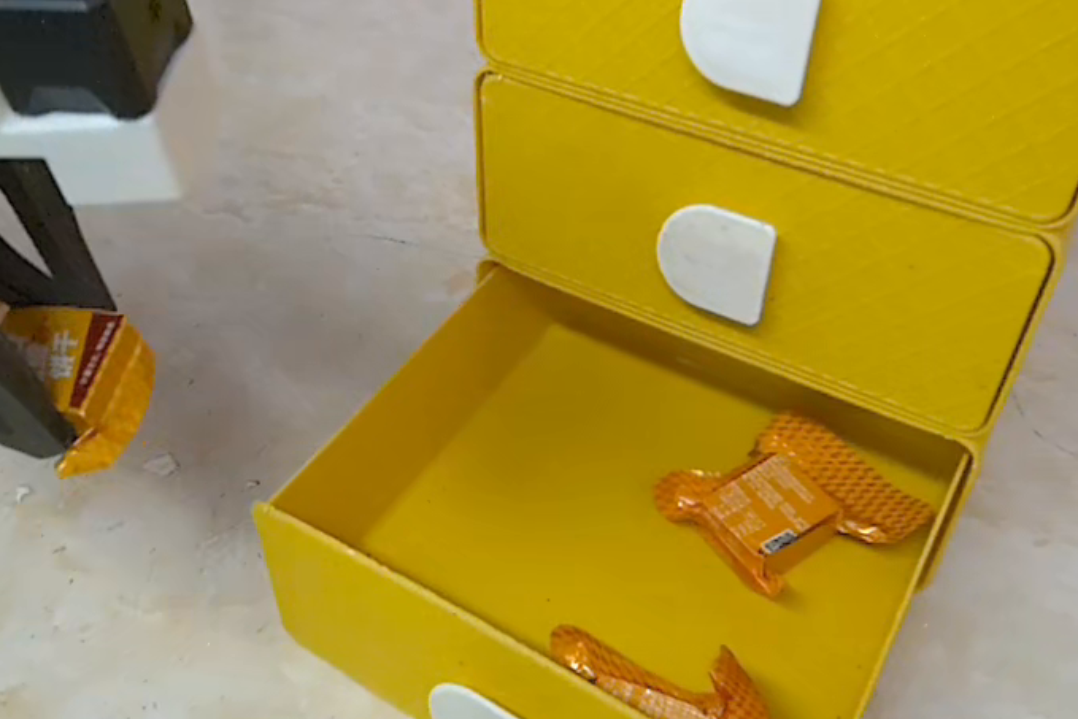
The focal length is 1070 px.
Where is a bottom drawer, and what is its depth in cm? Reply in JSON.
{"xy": [465, 530], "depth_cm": 41.7}
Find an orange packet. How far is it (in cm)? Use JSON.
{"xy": [84, 353], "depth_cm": 30.0}
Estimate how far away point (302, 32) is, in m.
0.721
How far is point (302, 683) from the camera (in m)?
0.371
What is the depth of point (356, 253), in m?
0.547
